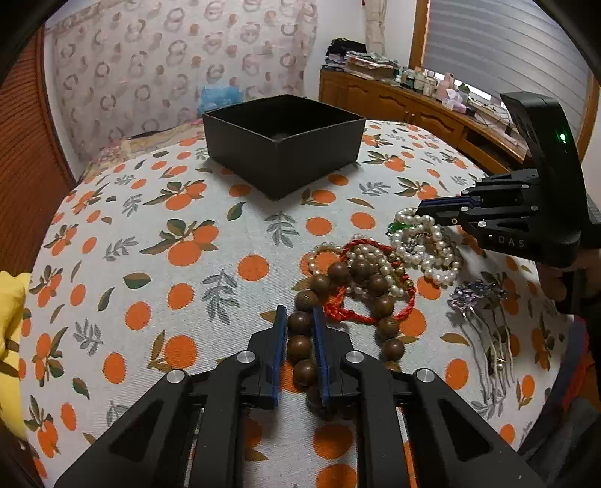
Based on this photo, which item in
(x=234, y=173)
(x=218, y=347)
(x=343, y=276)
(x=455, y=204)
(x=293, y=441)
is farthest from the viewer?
(x=234, y=173)

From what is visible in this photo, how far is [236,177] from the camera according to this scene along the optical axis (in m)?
0.217

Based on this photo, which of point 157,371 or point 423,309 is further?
point 423,309

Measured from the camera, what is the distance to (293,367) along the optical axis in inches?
4.42

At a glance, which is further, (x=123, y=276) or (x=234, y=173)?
(x=234, y=173)

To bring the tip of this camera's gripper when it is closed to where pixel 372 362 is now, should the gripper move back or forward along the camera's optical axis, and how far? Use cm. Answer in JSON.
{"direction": "back", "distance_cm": 5.7}

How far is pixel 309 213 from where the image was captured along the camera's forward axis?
0.188 metres

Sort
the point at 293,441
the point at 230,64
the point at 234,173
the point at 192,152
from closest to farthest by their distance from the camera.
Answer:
the point at 293,441 < the point at 234,173 < the point at 192,152 < the point at 230,64

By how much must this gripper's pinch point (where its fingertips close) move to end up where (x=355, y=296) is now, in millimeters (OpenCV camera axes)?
(35, -9, 12)

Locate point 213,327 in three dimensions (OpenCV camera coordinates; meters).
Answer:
(-0.050, 0.042, 0.123)

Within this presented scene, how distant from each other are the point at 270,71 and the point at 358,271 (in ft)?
7.096

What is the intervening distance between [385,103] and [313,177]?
160.0 cm

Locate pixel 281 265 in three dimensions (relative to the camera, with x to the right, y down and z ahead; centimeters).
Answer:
(-1.3, 0.7, 15.4)

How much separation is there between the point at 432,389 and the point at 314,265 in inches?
4.25

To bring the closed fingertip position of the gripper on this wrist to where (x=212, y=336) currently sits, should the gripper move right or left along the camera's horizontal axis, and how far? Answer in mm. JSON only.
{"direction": "left", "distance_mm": 50}

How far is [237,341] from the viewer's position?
0.120 m

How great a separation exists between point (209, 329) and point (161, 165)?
229mm

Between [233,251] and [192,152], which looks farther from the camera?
[192,152]

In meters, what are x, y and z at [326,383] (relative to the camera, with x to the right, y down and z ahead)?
(0.009, 0.043, 0.070)

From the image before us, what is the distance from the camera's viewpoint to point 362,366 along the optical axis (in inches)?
2.84

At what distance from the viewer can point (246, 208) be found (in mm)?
188

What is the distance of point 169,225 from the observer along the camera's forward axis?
0.563ft

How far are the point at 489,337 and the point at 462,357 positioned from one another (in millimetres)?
36

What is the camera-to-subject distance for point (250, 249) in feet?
0.528

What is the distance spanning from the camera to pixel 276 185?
0.183m

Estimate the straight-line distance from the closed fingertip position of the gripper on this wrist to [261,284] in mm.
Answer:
32

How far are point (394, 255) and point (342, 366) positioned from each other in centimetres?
9.4
